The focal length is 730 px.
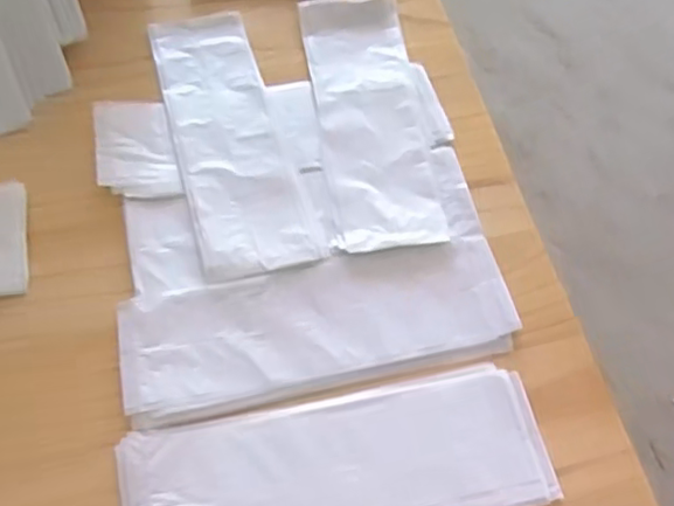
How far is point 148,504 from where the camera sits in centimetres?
43.0

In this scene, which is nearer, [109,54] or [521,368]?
[521,368]

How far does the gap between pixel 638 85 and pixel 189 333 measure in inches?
39.52

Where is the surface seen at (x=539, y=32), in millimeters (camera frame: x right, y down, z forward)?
(348, -380, 1245)

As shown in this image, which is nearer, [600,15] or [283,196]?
[283,196]

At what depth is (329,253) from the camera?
51.0cm

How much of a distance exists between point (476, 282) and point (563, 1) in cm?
94.2

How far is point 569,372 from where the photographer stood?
0.49 meters

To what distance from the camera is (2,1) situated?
0.54 meters

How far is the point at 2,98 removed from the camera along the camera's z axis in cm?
54.5

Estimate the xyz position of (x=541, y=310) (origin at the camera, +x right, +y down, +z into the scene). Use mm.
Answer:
(142, 40, 507)

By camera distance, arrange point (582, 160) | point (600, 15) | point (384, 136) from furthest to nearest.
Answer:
point (600, 15), point (582, 160), point (384, 136)

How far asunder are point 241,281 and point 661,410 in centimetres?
70.7

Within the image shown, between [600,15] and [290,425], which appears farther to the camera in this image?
[600,15]

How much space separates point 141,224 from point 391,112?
0.21 metres

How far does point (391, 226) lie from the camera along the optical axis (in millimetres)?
521

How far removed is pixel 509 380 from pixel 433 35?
30.4 cm

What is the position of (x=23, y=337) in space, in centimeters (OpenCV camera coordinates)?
(-22.1, 5.9, 51.6)

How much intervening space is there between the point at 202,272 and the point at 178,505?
150mm

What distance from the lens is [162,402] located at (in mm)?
459

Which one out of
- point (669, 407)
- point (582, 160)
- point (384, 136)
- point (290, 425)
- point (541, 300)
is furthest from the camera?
point (582, 160)

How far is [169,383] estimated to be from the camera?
0.47 metres

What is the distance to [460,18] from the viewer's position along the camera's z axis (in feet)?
4.19
